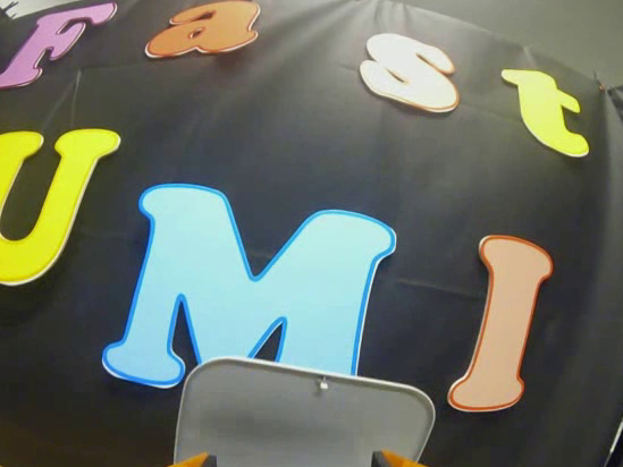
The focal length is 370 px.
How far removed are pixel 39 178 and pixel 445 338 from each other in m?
0.69

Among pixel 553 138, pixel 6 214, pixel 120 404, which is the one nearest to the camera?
pixel 120 404

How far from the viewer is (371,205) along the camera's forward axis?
489mm

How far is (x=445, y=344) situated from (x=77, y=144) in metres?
0.66

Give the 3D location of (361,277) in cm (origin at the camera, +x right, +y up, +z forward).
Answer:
(6.4, -6.2, 45.2)

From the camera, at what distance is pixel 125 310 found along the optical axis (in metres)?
0.42

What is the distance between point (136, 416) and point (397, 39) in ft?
2.81

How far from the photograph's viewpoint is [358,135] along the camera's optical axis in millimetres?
523

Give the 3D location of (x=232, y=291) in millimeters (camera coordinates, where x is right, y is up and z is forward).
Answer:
(-98, -80, 431)

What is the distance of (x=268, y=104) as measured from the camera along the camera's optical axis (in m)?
0.53

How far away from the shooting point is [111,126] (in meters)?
0.50

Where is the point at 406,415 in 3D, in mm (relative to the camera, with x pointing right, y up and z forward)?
(71, -145, 222)

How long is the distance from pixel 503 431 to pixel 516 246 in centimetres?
33.5

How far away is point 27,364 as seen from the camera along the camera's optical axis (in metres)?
0.40

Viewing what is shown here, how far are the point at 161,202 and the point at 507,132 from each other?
1.907 ft

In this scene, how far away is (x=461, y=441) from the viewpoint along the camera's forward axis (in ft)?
1.40

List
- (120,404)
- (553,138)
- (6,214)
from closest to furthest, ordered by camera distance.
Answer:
(120,404) < (6,214) < (553,138)

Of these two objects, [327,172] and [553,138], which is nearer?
[327,172]

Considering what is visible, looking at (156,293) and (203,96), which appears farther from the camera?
(203,96)

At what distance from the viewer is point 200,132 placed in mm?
507

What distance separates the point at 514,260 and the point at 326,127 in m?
0.36

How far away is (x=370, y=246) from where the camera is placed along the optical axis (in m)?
0.47

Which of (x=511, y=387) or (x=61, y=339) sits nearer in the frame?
(x=61, y=339)
